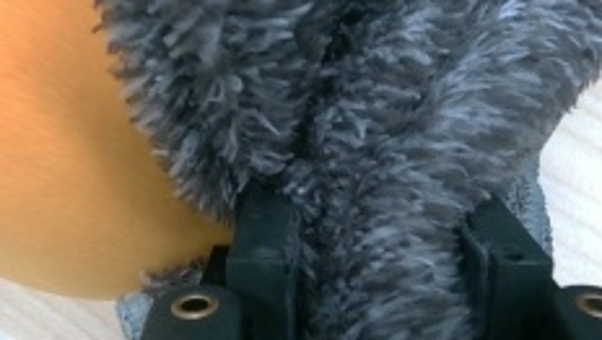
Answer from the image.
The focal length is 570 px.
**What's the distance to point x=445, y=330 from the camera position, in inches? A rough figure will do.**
Approx. 3 in

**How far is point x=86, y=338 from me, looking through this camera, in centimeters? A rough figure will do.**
Approx. 16 cm

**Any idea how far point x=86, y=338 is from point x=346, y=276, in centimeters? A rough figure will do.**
Approx. 11 cm

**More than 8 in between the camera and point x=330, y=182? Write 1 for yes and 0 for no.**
0

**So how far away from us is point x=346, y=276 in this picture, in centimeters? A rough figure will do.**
Approx. 8 cm

